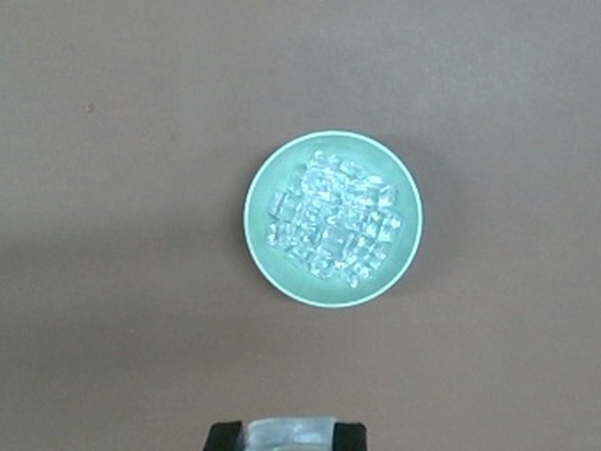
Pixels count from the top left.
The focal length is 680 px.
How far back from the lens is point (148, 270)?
Approx. 581 millimeters.
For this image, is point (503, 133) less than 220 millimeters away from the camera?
No.
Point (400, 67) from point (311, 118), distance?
Approx. 84 millimeters.
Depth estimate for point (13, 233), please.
Approx. 581 millimeters.
